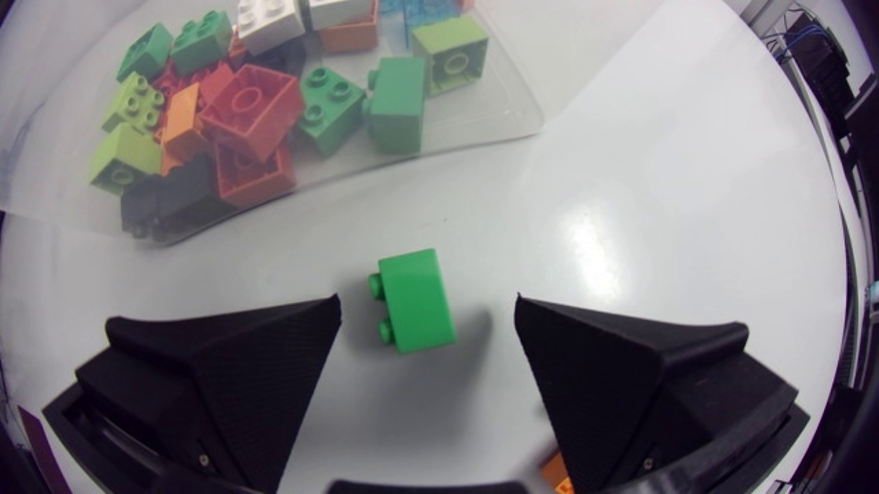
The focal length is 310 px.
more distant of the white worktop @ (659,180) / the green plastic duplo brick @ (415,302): white worktop
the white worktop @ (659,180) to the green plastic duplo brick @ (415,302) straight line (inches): 6
